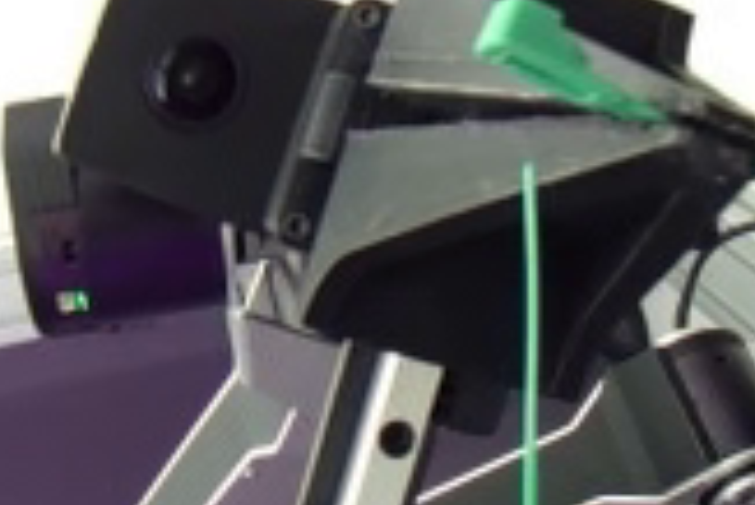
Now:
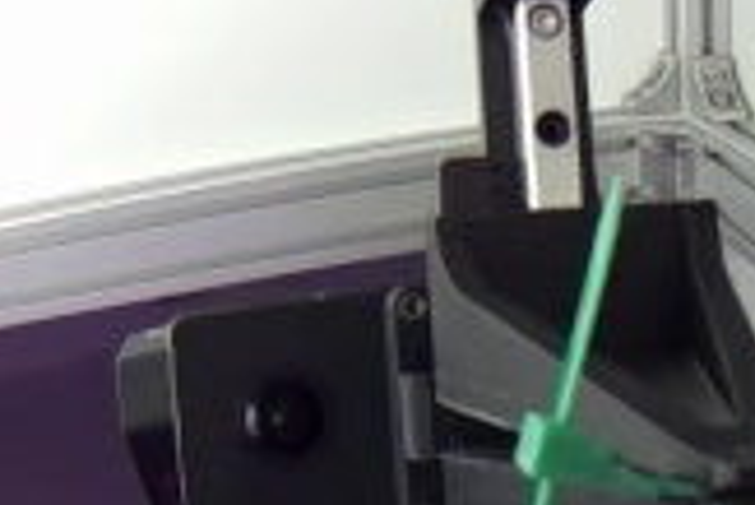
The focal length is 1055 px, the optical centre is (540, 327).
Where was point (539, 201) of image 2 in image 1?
moved
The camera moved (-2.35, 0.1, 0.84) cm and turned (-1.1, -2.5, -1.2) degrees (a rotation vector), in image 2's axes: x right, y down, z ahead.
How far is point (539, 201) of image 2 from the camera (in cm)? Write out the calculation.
In image 1: it moved, so can't triangulate
Depth ~ 18.3 cm
